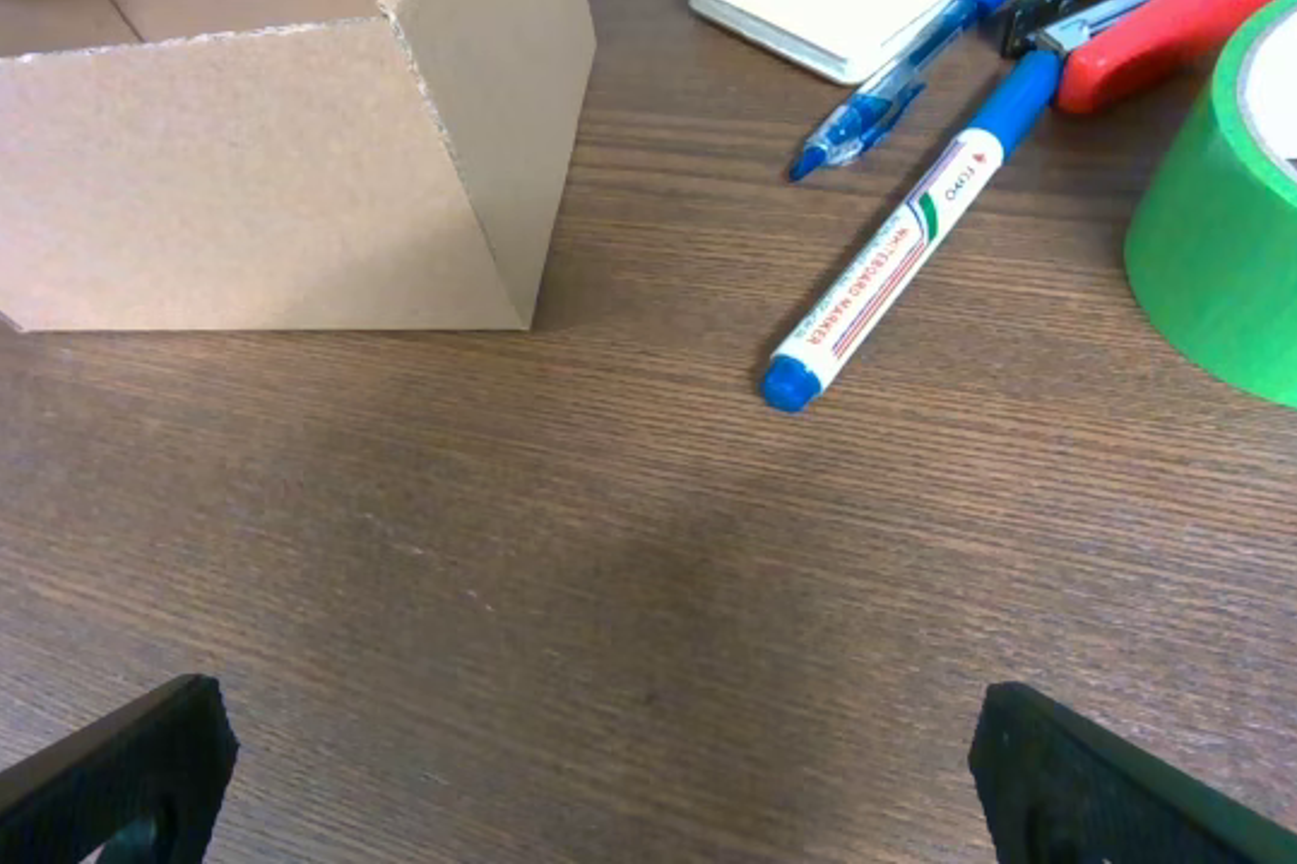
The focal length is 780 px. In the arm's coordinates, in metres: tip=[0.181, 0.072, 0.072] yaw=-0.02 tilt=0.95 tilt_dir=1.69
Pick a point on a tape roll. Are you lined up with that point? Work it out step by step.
Tape roll: pixel (1250, 249)
Where the gripper would land if lowered vertically: (679, 781)
Offset right in the image ≈ 0.128 m
Offset up in the image ≈ 0.099 m
Image right, in the arm's axes = (cos(yaw), sin(yaw)) = (cos(-0.02), sin(-0.02)) = (1.000, -0.020)
Image up, in the arm's axes = (-sin(yaw), cos(yaw)) = (0.020, 1.000)
Move = offset right × image right + offset up × image up = 0.128 × (1.000, -0.020) + 0.099 × (0.020, 1.000) = (0.130, 0.096) m
Goal = tip + move = (0.181, 0.072) + (0.130, 0.096) = (0.311, 0.168) m
Length of the move = √(0.130² + 0.096²) = 0.162 m
Lined up (within 0.02 m)? 0.162 ≥ 0.02, so no
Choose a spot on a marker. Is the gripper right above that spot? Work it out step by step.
Marker: pixel (812, 357)
Where the gripper would land if lowered vertically: (679, 781)
Offset right in the image ≈ 0.038 m
Offset up in the image ≈ 0.095 m
Image right, in the arm's axes = (cos(yaw), sin(yaw)) = (cos(-0.02), sin(-0.02)) = (1.000, -0.020)
Image up, in the arm's axes = (-sin(yaw), cos(yaw)) = (0.020, 1.000)
Move = offset right × image right + offset up × image up = 0.038 × (1.000, -0.020) + 0.095 × (0.020, 1.000) = (0.040, 0.094) m
Goal = tip + move = (0.181, 0.072) + (0.040, 0.094) = (0.221, 0.166) m
Length of the move = √(0.040² + 0.094²) = 0.102 m
Lined up (within 0.02 m)? 0.102 ≥ 0.02, so no
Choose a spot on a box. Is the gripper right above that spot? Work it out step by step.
Box: pixel (155, 162)
Where the gripper would land if lowered vertically: (679, 781)
Offset right in the image ≈ -0.115 m
Offset up in the image ≈ 0.131 m
Image right, in the arm's axes = (cos(yaw), sin(yaw)) = (cos(-0.02), sin(-0.02)) = (1.000, -0.020)
Image up, in the arm's axes = (-sin(yaw), cos(yaw)) = (0.020, 1.000)
Move = offset right × image right + offset up × image up = -0.115 × (1.000, -0.020) + 0.131 × (0.020, 1.000) = (-0.112, 0.133) m
Goal = tip + move = (0.181, 0.072) + (-0.112, 0.133) = (0.069, 0.205) m
Length of the move = √((-0.112)² + 0.133²) = 0.174 m
Lined up (within 0.02 m)? 0.174 ≥ 0.02, so no
